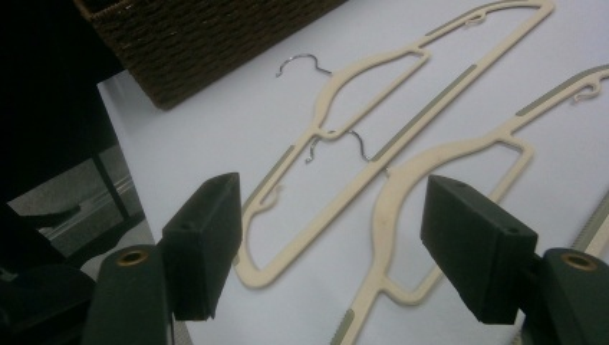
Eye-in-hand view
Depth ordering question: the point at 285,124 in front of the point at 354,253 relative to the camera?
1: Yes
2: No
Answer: 2
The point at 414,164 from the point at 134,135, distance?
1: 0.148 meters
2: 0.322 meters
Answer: 2
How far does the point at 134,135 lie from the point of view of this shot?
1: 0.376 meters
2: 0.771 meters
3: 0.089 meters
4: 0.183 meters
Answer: 1
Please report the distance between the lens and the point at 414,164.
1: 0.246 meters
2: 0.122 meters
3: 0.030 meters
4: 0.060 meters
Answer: 1
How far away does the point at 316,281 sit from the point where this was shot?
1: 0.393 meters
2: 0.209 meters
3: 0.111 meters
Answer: 2
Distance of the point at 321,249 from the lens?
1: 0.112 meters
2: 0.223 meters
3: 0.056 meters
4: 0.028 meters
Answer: 2
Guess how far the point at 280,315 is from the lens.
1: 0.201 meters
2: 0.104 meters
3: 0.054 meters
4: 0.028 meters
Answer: 1
